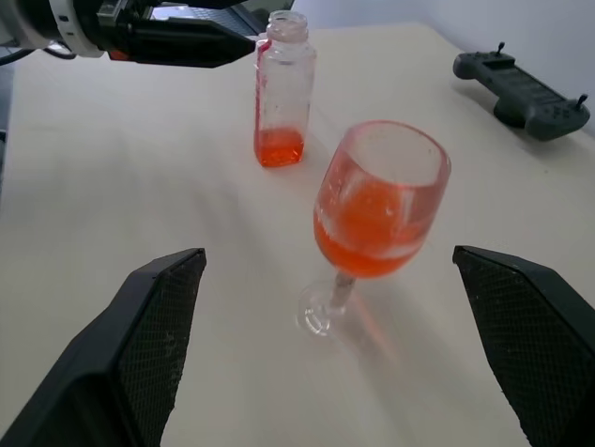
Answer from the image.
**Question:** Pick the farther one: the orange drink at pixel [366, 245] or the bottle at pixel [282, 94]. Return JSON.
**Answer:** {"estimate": "bottle"}

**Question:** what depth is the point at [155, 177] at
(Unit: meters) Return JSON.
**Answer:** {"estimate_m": 0.408}

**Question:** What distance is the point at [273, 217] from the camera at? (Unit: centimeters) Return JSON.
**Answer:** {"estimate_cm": 38.9}

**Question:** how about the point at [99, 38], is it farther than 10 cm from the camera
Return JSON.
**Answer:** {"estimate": true}

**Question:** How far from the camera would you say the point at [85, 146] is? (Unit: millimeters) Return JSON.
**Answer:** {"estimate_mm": 430}

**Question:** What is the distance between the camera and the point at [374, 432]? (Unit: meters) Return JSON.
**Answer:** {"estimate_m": 0.260}

